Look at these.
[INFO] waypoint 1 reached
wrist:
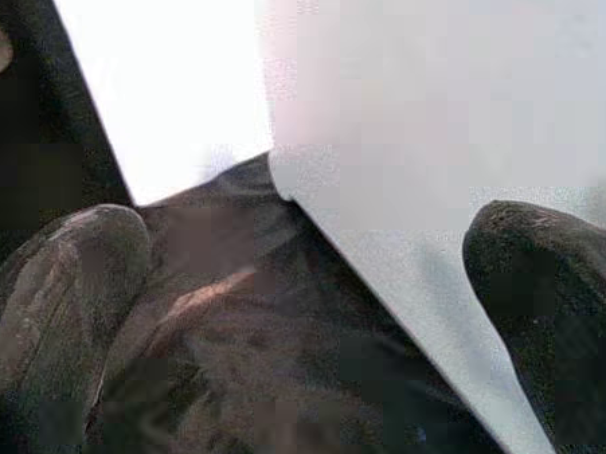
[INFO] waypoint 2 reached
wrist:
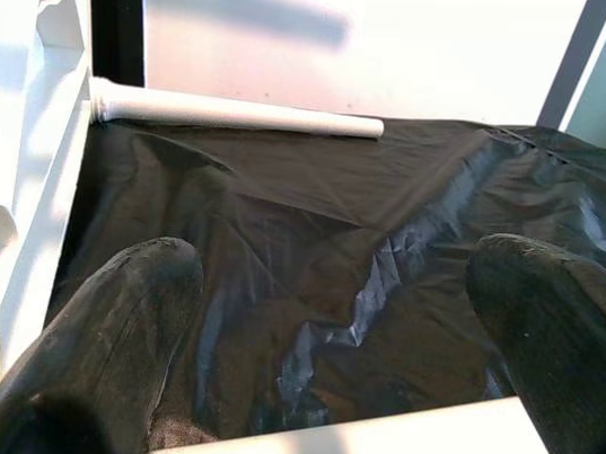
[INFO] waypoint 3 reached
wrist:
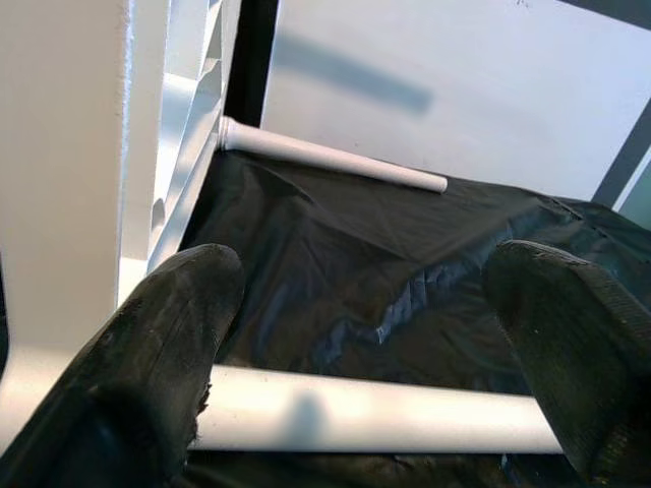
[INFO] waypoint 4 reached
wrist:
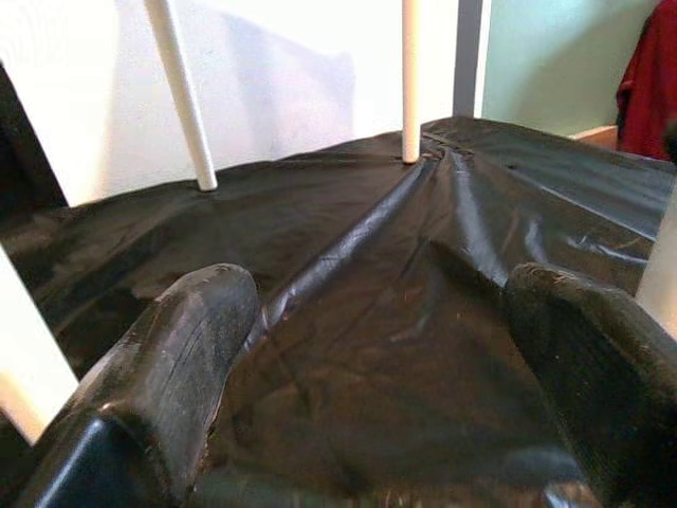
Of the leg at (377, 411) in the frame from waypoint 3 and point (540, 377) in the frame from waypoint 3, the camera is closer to point (540, 377) in the frame from waypoint 3.
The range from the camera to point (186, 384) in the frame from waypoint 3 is 2.8 in.
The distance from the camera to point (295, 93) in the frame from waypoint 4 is 31.3 in.
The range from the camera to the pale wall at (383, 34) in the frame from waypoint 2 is 30.7 in.
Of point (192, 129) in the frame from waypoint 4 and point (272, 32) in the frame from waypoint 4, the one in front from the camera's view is point (192, 129) in the frame from waypoint 4.
